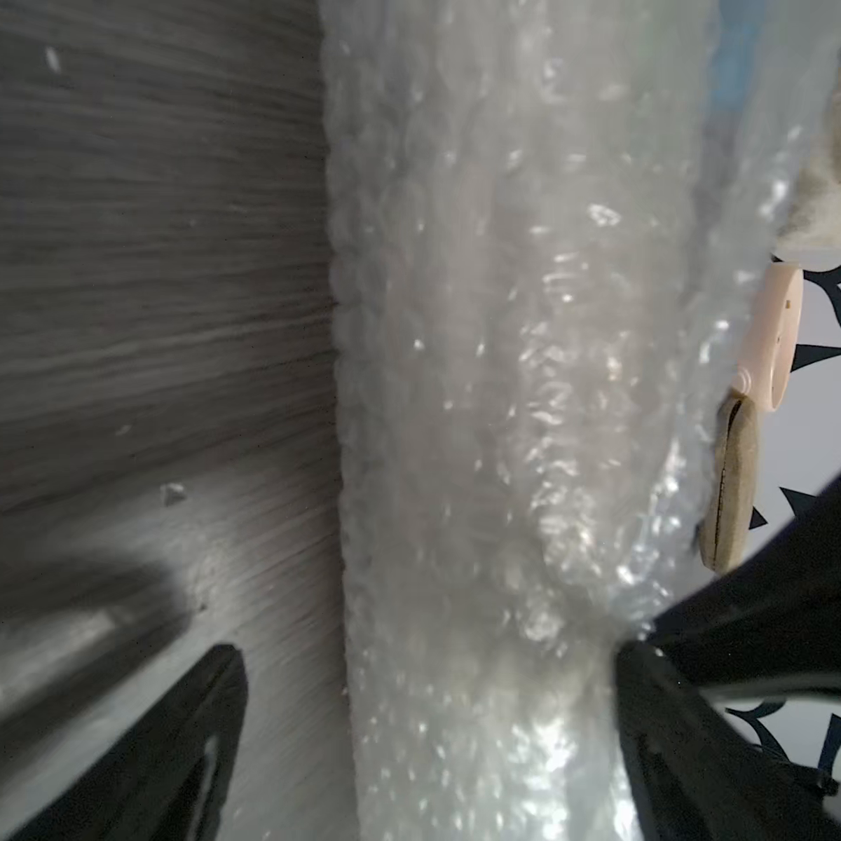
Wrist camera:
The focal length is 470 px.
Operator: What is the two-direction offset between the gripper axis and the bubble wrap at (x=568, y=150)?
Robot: 2.2 cm to the right, 8.9 cm up
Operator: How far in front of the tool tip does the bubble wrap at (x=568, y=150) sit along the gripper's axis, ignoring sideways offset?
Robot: 1.2 cm
